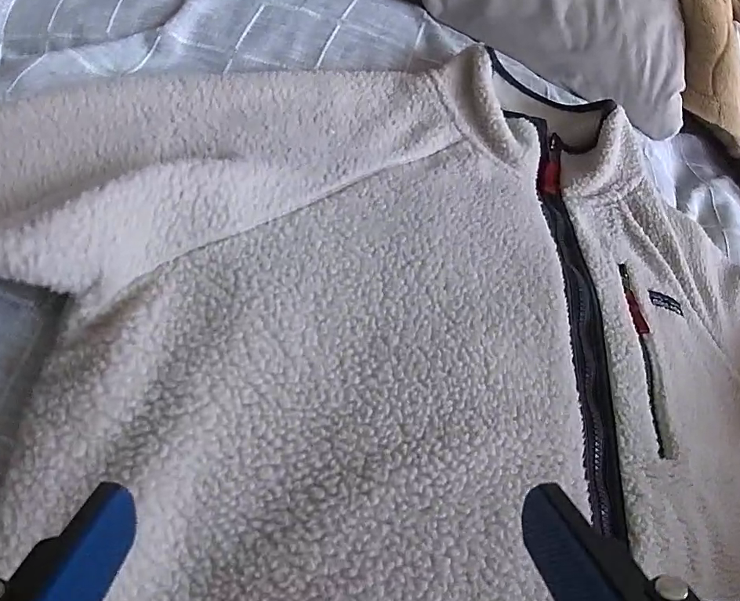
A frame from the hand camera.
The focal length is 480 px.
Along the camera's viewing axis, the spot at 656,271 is 36.4 cm out.
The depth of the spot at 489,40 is 43.1 cm.
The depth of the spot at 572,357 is 27.4 cm.
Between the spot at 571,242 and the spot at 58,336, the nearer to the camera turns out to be the spot at 58,336.
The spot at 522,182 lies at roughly 36.0 cm from the camera.
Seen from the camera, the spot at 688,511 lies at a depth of 25.7 cm.
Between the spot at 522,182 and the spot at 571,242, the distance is 6.0 cm.
